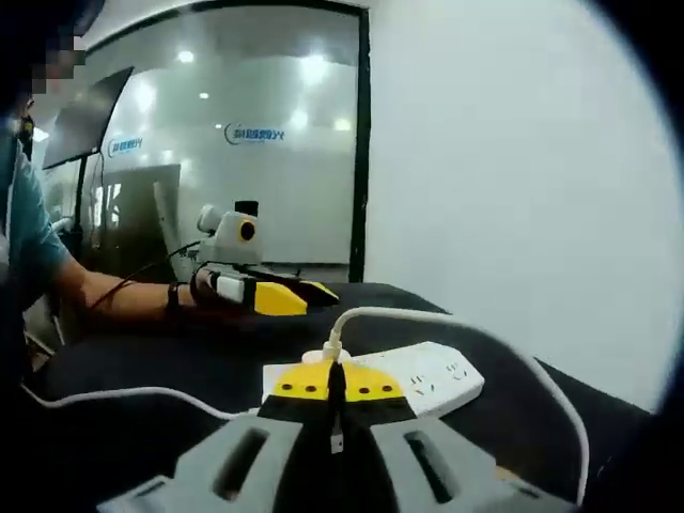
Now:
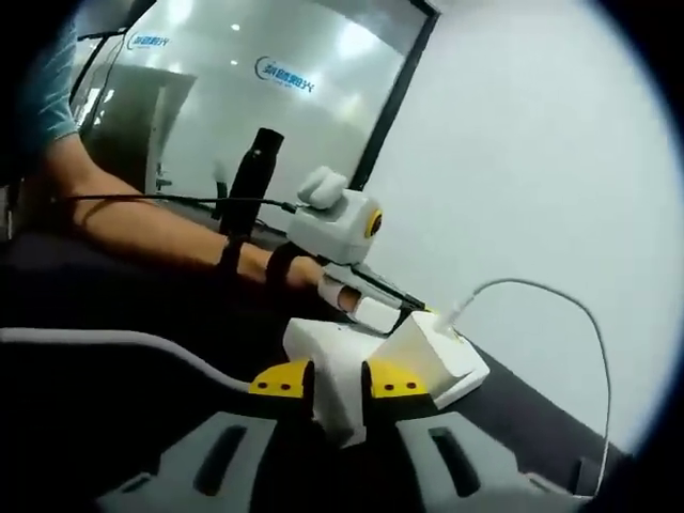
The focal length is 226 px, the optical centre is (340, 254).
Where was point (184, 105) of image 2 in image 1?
[180, 189]
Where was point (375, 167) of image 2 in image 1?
[369, 183]
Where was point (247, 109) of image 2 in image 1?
[234, 175]
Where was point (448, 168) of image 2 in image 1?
[426, 162]
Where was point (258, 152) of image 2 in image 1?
hidden
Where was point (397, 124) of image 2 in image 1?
[374, 134]
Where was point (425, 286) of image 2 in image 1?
[438, 288]
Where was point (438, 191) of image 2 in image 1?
[424, 189]
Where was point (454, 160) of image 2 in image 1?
[429, 152]
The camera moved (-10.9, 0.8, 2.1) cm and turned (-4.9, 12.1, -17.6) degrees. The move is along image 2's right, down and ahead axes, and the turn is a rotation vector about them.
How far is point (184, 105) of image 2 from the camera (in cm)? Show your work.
Match in image 1: (180, 189)
Lens distortion: too large to triangulate
Depth ≈ 52.3 cm
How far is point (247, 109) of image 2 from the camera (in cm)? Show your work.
Match in image 1: (234, 175)
Lens distortion: too large to triangulate
Depth ≈ 62.8 cm
